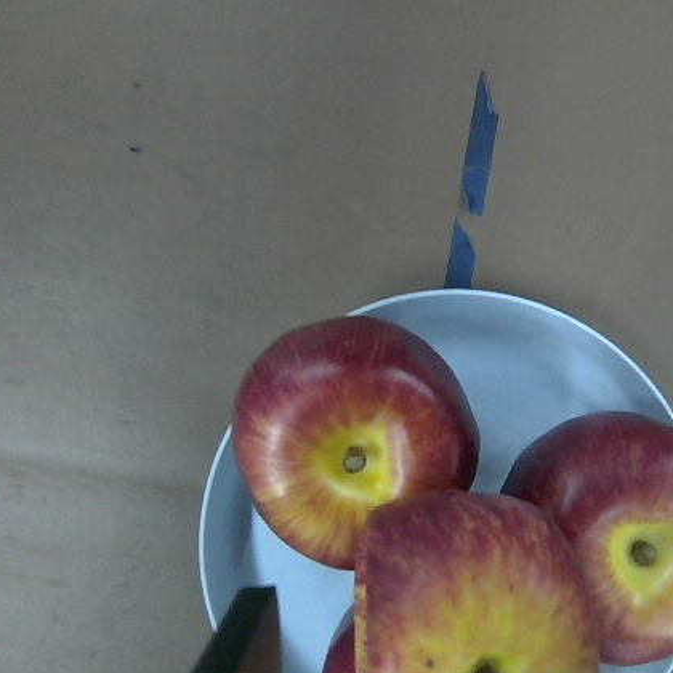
- Give the two-axis move, ignoring depth, that centers the gripper on the plate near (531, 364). Reply in plain English.
- That's 1.8 cm to the right and 3.4 cm up.
- How far does the TCP still need to travel forward to reach the level of the plate? Reply in plain English.
- It's 12.1 cm.
